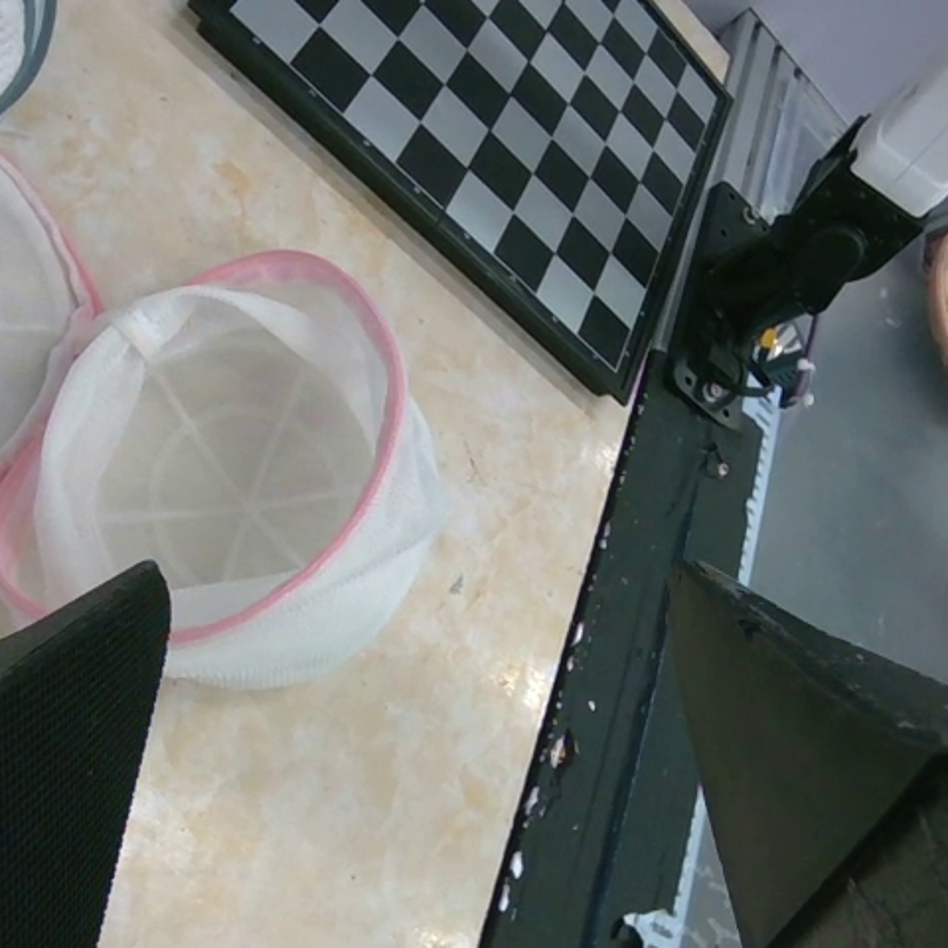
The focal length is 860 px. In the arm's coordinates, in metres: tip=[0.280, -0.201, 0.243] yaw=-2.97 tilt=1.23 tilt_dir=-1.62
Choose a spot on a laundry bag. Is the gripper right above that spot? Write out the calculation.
Laundry bag: at (234, 465)
Spot straight below the gripper: (115, 669)
Offset right in the picture: about 0.042 m
Offset up in the picture: about 0.090 m
Picture right, in the arm's axes = (cos(yaw), sin(yaw)) = (cos(-2.97), sin(-2.97)) = (-0.985, -0.171)
Picture up, in the arm's axes = (-sin(yaw), cos(yaw)) = (0.171, -0.985)
Move = offset right * picture right + offset up * picture up = 0.042 * (-0.985, -0.171) + 0.090 * (0.171, -0.985) = (-0.026, -0.096) m
Target = tip + move = (0.280, -0.201) + (-0.026, -0.096) = (0.254, -0.297) m
Length of the move = sqrt((-0.026)^2 + (-0.096)^2) = 0.099 m
Lined up (within 0.02 m)? 0.099 >= 0.02, so no
